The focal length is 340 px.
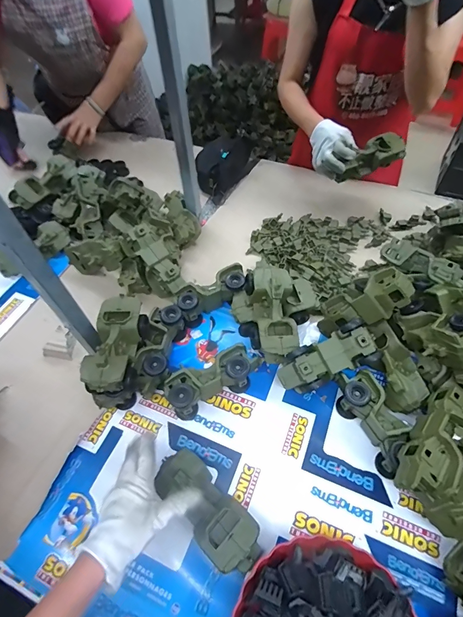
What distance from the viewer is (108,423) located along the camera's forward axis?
0.642 m

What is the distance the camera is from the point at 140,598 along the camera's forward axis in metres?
0.489

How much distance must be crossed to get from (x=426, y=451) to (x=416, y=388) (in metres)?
0.135

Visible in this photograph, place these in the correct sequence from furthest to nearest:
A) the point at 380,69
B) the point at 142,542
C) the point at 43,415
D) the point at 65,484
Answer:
1. the point at 380,69
2. the point at 43,415
3. the point at 65,484
4. the point at 142,542

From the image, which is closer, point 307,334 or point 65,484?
point 65,484

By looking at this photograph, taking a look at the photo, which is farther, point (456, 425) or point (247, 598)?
point (456, 425)

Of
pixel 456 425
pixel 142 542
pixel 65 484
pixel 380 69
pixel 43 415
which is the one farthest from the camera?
pixel 380 69

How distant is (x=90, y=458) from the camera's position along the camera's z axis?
0.611 metres

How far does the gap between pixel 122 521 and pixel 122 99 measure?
50.02 inches

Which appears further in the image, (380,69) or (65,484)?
(380,69)

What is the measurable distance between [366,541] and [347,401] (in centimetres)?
21.0

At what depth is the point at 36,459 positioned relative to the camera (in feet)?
2.032

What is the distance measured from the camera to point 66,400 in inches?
26.79

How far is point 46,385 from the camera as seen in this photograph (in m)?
0.701

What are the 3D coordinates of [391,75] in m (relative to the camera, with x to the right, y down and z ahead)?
(0.382, -0.556, 0.806)

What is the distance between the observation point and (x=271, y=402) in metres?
0.657

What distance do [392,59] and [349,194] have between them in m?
0.319

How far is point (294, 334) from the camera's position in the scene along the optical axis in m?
0.647

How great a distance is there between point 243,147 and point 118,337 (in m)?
0.772

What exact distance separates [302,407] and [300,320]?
186mm

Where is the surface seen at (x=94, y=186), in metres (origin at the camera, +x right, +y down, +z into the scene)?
(-0.362, -0.321, 0.889)

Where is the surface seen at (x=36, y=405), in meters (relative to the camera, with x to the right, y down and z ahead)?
(-0.392, 0.195, 0.680)

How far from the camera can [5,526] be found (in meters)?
0.553
